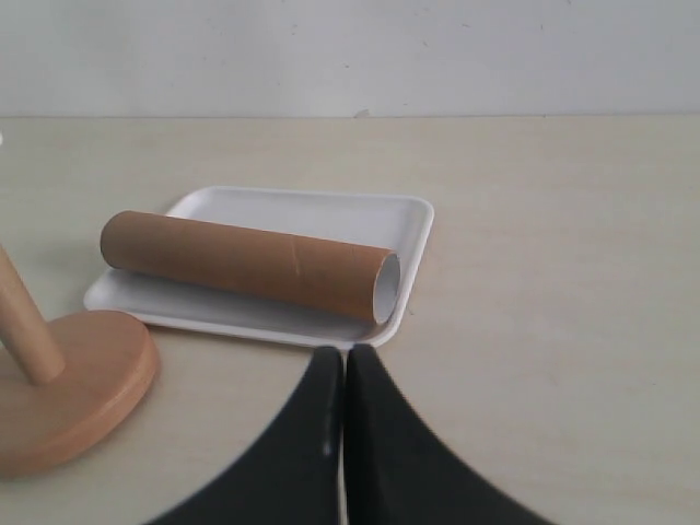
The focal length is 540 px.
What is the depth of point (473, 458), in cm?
29.6
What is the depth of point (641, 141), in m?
0.564
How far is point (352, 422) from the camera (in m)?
0.093
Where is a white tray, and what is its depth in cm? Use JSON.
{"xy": [389, 221], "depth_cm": 49.6}
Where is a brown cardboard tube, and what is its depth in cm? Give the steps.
Location: (331, 276)
Endpoints: (243, 293), (257, 229)
Size in the image = √((257 − 243)² + (293 − 229)²) = 66 px
True size ≈ 4.8 cm
Distance = focal length × true size ÷ size in the image = 540 × 4.8 ÷ 66 = 39.3 cm
